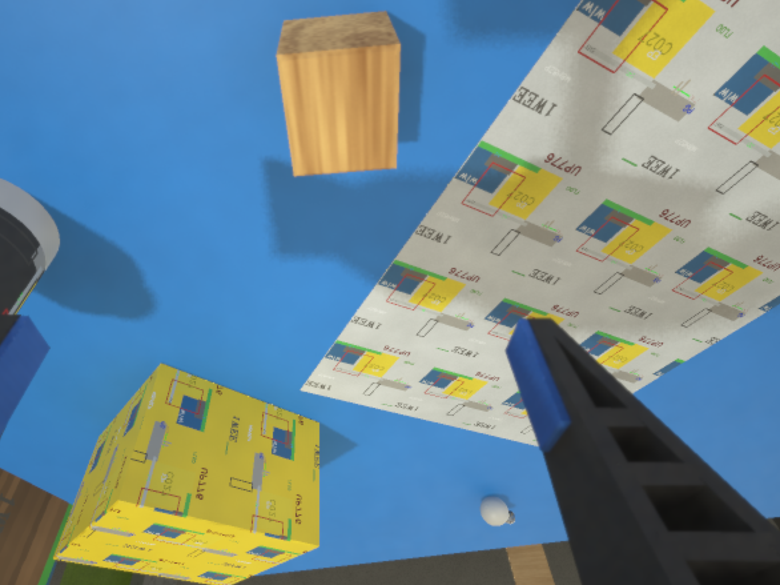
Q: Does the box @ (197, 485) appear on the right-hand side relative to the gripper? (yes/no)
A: No.
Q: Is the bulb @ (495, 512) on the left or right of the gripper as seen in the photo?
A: right
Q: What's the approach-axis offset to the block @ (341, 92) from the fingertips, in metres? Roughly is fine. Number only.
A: 0.07
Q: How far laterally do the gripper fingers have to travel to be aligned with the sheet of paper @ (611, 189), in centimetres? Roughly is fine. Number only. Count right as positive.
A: 13
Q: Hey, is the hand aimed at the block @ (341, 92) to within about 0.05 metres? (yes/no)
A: Yes.
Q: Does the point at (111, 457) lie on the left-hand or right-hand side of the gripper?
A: left
